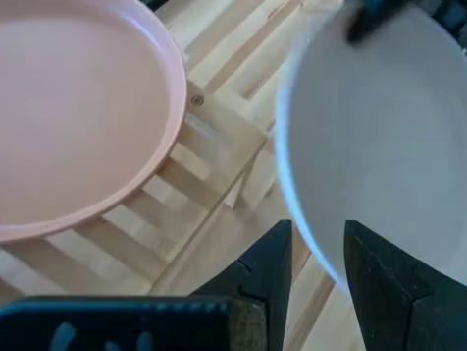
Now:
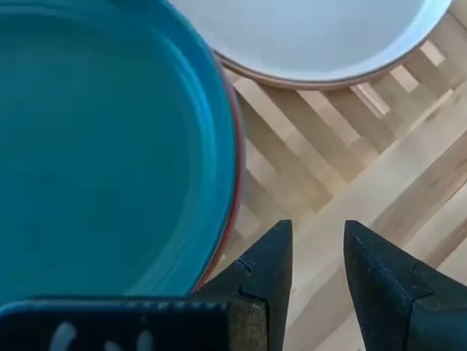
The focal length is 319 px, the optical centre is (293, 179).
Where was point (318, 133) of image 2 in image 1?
[77, 281]
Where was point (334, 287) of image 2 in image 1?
out of view
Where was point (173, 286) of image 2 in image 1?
out of view
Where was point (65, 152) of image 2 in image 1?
out of view
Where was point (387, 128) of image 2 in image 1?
[157, 255]
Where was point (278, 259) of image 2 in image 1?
on the gripper
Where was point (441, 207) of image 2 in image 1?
[296, 278]
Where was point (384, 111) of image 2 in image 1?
[152, 238]
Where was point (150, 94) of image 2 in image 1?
out of view
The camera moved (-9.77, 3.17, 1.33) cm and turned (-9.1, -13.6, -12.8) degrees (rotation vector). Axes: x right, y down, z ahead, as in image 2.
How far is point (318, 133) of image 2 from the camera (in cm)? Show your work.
In image 1: (77, 281)
Lens distortion: small
With the camera's turn undone = (77, 281) rotated by (9.1, 13.6, 12.8) degrees = (168, 184)
Disparity in x = 168 - 318 = -150 px
Pixels from centre = 168 - 293 = -125 px
Depth = (focal length * move right - pixels from centre * move ahead) / disparity = (319 * (-9.77) - (-125) * 1.33) / (-150) = (-3116.63 - (-166.25)) / (-150) = -2950.38 / (-150) = 19.7 cm
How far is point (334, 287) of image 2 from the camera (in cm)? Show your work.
In image 1: out of view, so can't triangulate
Depth: about 34.7 cm
